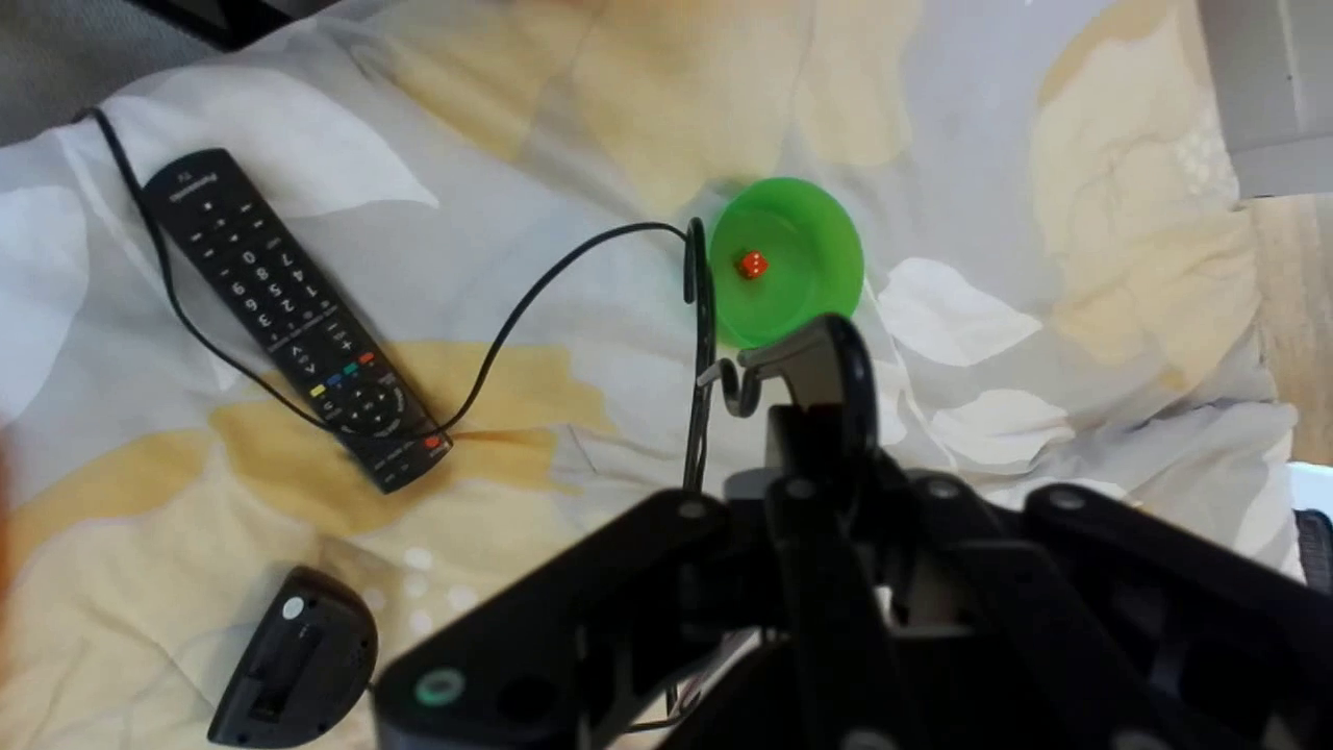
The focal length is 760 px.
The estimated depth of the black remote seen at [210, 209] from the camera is 40.7 centimetres.
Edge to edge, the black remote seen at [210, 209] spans 4.9 centimetres.
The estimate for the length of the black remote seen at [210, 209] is 21.3 centimetres.
